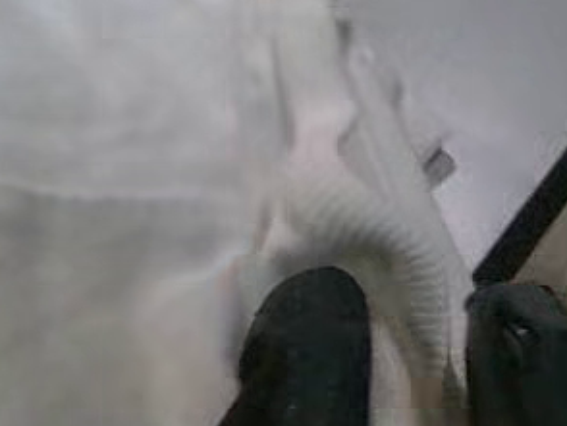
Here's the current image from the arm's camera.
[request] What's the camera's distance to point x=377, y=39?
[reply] Roughly 21.8 cm
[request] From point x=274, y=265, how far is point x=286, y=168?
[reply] Roughly 2.1 cm
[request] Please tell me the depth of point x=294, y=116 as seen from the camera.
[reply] Roughly 14.2 cm
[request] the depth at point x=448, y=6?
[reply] Roughly 22.7 cm
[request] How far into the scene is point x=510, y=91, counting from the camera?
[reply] Roughly 19.4 cm
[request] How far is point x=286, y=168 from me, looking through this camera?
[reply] Roughly 12.7 cm
